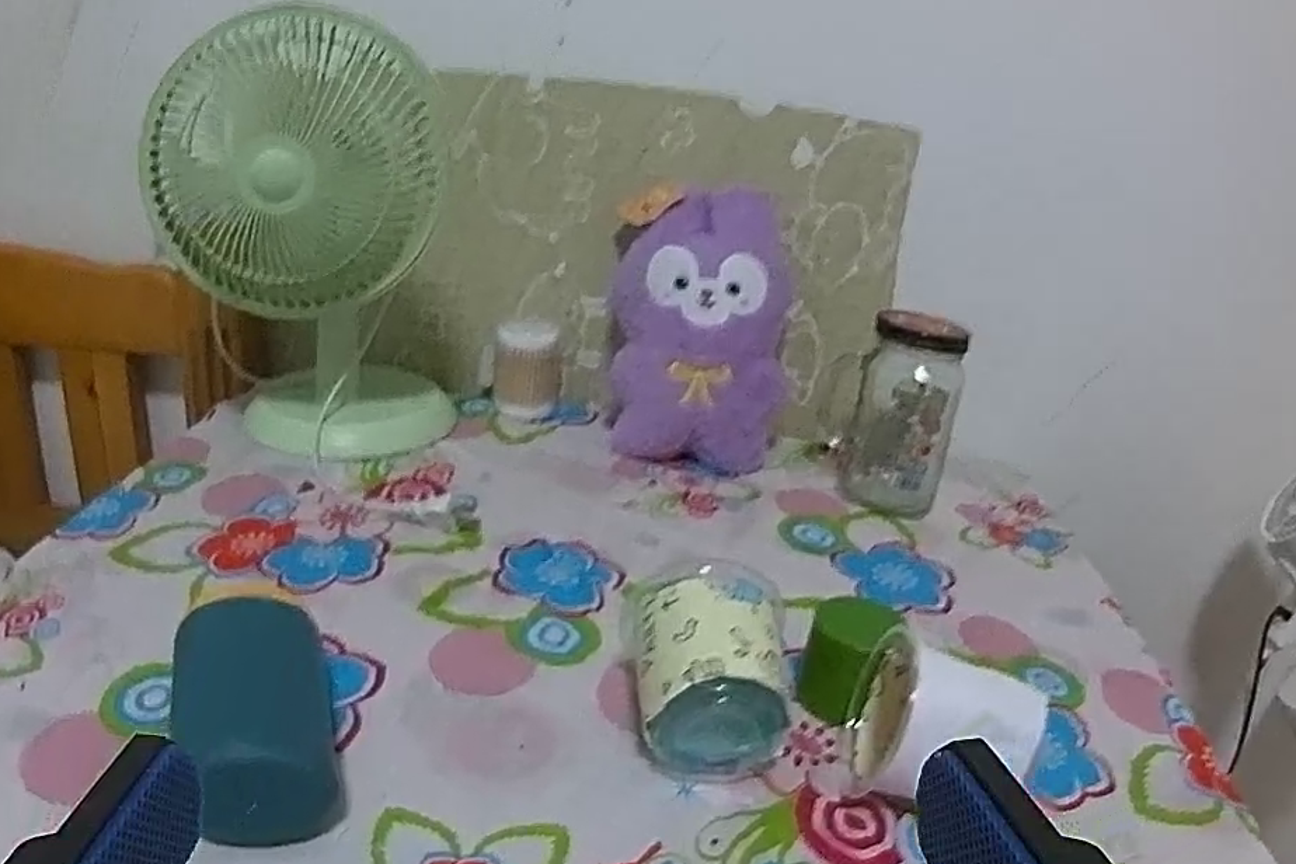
Q: When the green fan is spotted after the purple plush toy during a straight side-to-side glance across the photo, toward which side, right or left, is the glance moving?
A: left
Q: If this photo were rotated 90 degrees clockwise, would the green fan be above or below the purple plush toy?
A: above
